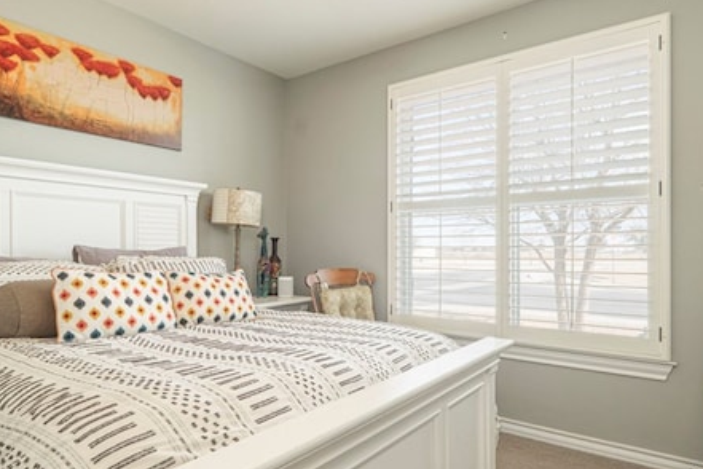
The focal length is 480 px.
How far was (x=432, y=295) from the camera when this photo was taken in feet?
11.0

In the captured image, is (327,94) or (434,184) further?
(327,94)

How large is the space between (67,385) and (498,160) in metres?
2.68

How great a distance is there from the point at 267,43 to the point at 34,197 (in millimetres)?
1926

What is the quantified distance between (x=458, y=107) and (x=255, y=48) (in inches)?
62.5

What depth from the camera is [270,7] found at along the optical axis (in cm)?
306

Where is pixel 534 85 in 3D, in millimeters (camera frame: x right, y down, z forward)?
(1114, -903, 2971)

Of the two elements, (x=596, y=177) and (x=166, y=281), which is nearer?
(x=166, y=281)

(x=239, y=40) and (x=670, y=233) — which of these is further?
(x=239, y=40)

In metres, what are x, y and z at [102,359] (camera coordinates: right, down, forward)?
(-0.74, 0.37, 1.38)

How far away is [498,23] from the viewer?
3.15m

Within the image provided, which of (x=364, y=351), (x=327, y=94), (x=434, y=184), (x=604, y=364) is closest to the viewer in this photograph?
(x=364, y=351)

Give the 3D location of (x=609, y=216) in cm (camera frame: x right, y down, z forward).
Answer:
(143, -10, 269)

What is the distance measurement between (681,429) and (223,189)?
3205 millimetres

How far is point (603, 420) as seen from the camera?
2.69m

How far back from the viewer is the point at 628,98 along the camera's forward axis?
266cm

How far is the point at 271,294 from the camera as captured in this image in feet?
12.4

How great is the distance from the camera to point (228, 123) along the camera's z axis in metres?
3.75

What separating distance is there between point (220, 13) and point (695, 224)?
3.01m

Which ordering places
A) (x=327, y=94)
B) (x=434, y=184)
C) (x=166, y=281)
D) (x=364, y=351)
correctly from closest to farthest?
1. (x=364, y=351)
2. (x=166, y=281)
3. (x=434, y=184)
4. (x=327, y=94)

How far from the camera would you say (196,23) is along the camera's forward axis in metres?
3.24

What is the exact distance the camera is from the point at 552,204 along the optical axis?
287 centimetres

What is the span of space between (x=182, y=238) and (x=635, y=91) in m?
2.88
